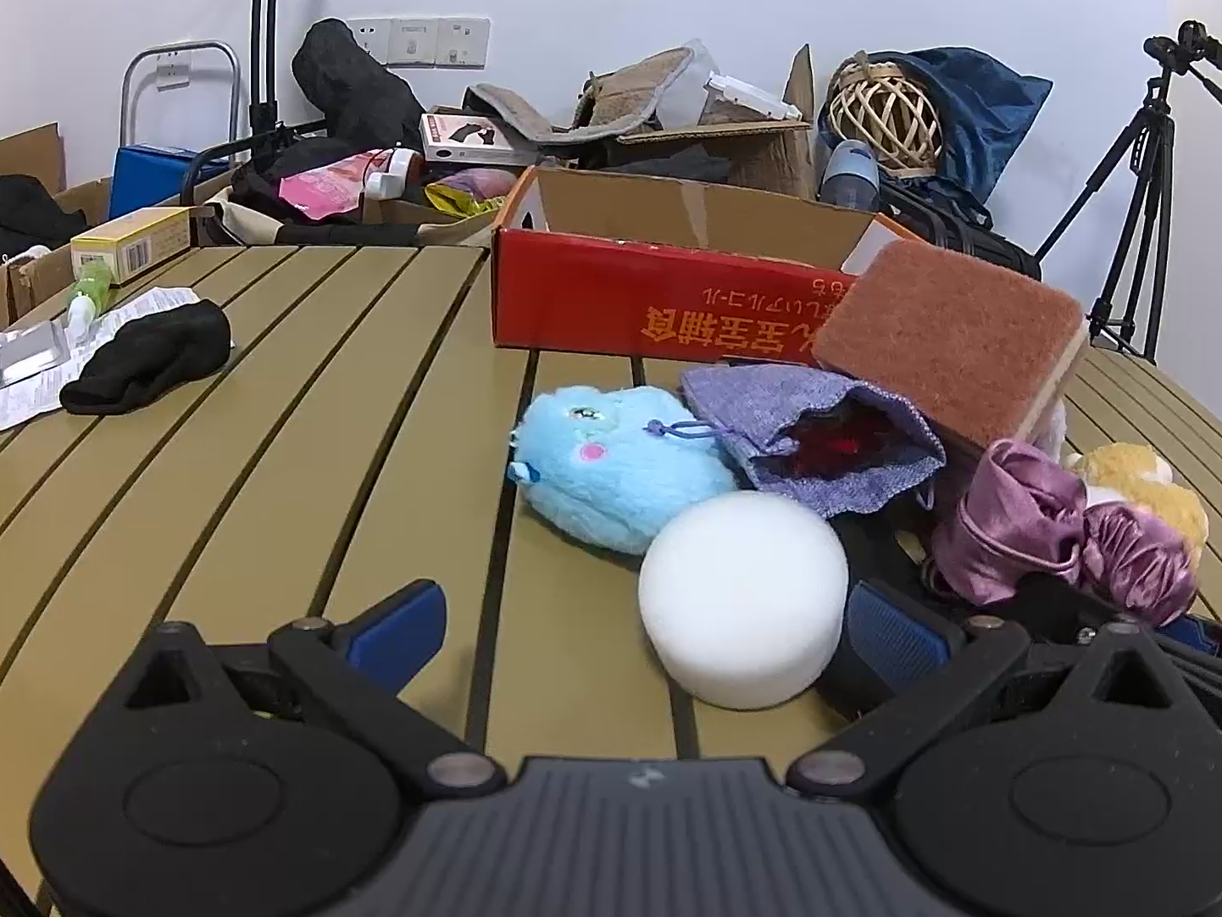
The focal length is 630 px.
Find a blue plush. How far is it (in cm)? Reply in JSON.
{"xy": [590, 464], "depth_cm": 21.9}
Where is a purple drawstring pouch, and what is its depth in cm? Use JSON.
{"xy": [830, 441], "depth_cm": 23.4}
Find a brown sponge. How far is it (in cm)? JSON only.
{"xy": [985, 346], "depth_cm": 21.0}
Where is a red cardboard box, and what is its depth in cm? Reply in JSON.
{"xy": [613, 265], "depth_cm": 34.2}
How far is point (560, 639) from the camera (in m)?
0.195
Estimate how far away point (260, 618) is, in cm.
17.7
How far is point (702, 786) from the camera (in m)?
0.057
